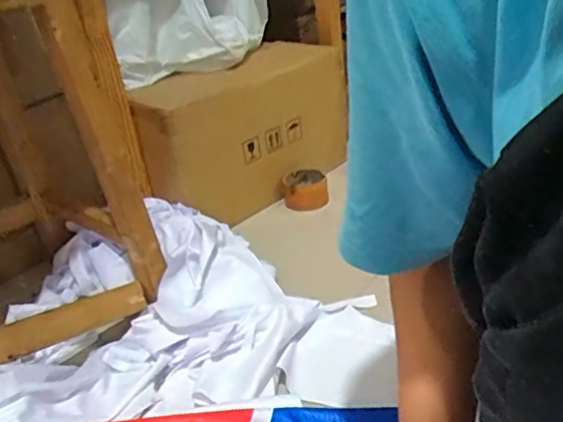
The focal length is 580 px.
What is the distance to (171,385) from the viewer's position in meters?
0.695

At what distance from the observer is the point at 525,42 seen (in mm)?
218

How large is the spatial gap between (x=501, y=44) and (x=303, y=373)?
0.516 m

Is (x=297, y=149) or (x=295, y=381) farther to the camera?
(x=297, y=149)

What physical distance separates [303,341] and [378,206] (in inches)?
15.81

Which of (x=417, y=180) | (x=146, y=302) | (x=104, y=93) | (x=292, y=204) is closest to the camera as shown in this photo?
(x=417, y=180)

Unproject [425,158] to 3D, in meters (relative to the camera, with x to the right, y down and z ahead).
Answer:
(0.073, -0.027, 0.294)

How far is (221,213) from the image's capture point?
102.6cm

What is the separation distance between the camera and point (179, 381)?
0.696 m

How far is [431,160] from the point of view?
11.50 inches

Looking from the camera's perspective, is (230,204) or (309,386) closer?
(309,386)

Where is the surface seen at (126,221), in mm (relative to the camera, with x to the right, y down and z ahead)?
(-198, 13, 757)

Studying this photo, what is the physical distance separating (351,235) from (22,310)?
0.589m

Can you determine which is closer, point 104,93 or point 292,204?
point 104,93

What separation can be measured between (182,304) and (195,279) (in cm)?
3.7

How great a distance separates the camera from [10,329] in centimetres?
62.9

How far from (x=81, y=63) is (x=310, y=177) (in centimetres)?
44.1

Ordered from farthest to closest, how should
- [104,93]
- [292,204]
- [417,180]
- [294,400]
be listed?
[292,204] > [104,93] > [294,400] > [417,180]

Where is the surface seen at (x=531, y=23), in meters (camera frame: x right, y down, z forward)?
(0.094, -0.071, 0.213)

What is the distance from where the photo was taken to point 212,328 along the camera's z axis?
701mm

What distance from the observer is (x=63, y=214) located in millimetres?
880

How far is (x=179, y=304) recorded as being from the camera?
746 mm

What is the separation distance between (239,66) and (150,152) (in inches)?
9.47
